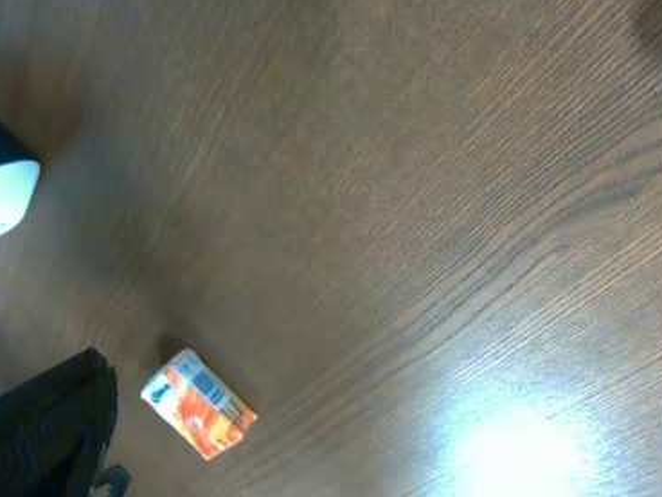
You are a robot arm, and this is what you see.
Fingertips to the pack, what's the distance?
(A) 38.0 centimetres (B) 76.6 centimetres
Answer:
A
